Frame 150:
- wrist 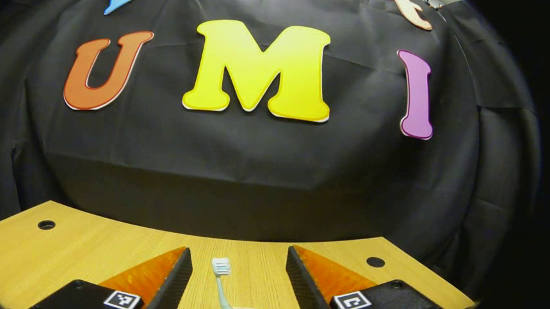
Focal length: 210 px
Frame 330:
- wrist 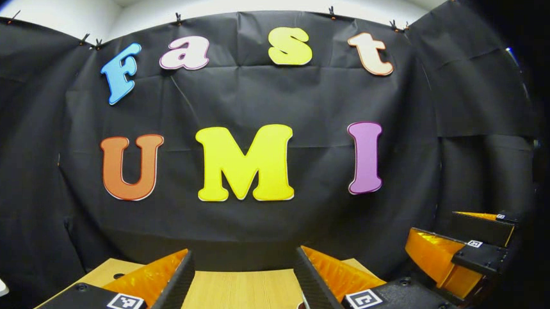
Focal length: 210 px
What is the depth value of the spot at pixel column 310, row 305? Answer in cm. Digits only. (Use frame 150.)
7.2
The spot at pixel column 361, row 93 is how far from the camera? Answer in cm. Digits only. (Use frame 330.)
62.7
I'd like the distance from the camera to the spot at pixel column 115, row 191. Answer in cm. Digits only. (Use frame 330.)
50.8
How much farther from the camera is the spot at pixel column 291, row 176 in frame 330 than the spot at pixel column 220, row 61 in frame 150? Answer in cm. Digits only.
11.2
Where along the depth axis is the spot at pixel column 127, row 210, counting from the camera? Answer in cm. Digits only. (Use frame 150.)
44.3
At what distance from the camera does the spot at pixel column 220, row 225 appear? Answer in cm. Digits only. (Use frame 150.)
50.8
